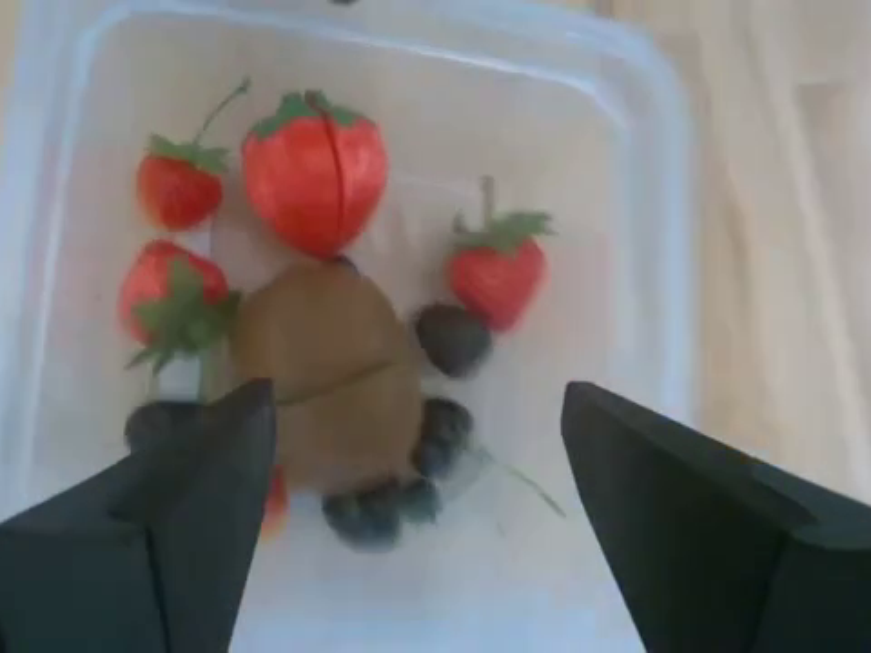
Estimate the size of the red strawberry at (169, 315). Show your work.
True size ≈ 3.8 cm
Edge pixels: (148, 359), (199, 257)
Size in pixels = √((199 − 148)² + (359 − 257)²) = 114 px
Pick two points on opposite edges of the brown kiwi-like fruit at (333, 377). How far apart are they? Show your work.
True size ≈ 7.0 cm
Edge pixels: (283, 271), (381, 477)
Size in pixels = √((381 − 283)² + (477 − 271)²) = 228 px
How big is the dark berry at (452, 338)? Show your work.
True size ≈ 2.7 cm
Edge pixels: (424, 310), (478, 364)
Size in pixels = √((478 − 424)² + (364 − 310)²) = 76 px
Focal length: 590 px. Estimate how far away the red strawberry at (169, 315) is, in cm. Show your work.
Distance = focal length × true size / size in pixels = 590 × 3.8 / 114 = 19.7 cm
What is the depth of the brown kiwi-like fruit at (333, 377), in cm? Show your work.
Distance = focal length × true size / size in pixels = 590 × 7.0 / 228 = 18.1 cm
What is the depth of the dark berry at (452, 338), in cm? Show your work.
Distance = focal length × true size / size in pixels = 590 × 2.7 / 76 = 21.0 cm
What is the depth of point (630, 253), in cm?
23.3
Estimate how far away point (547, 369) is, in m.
0.220
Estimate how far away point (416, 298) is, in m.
0.213
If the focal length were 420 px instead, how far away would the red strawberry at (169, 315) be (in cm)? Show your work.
Distance = focal length × true size / size in pixels = 420 × 3.8 / 114 = 14.0 cm
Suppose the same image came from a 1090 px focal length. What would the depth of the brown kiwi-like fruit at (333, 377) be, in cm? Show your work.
Distance = focal length × true size / size in pixels = 1090 × 7.0 / 228 = 33.5 cm
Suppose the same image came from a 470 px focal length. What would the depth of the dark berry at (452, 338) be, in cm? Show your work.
Distance = focal length × true size / size in pixels = 470 × 2.7 / 76 = 16.7 cm
